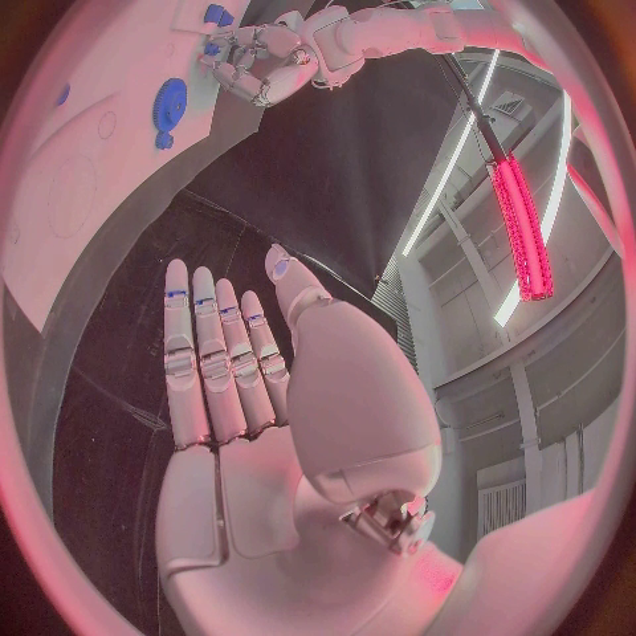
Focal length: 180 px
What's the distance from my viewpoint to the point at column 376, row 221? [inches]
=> Around 37 inches.
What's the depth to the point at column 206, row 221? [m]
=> It's roughly 0.78 meters from the lens.
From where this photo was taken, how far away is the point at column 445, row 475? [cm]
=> The camera is 115 centimeters from the point at column 445, row 475.
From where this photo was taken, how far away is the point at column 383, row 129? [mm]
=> Depth: 691 millimeters.
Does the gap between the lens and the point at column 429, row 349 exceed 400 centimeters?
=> no
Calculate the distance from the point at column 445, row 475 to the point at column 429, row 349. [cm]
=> 107 centimeters or so.
